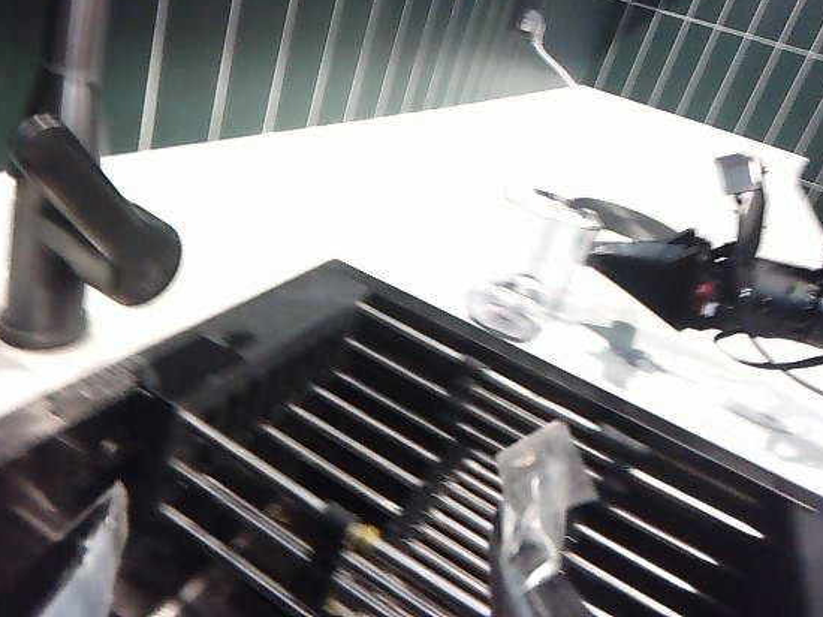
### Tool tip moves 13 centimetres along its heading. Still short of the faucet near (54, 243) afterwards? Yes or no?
yes

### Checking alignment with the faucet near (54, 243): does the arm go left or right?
left

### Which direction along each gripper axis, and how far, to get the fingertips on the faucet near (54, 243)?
13.7 centimetres left, 6.8 centimetres down and 21.4 centimetres forward

